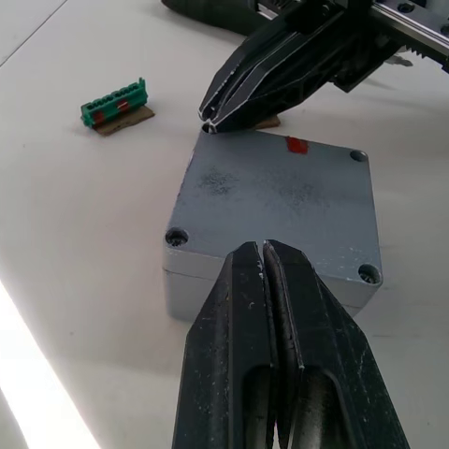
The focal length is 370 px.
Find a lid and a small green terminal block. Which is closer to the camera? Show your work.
Lid: pixel (286, 200), depth ≈ 13.9 cm
Small green terminal block: pixel (116, 101), depth ≈ 23.2 cm
Compare the depths: 13.9 < 23.2
Answer: lid
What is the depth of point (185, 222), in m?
0.127
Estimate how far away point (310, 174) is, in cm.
14.7
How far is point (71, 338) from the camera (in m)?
0.151
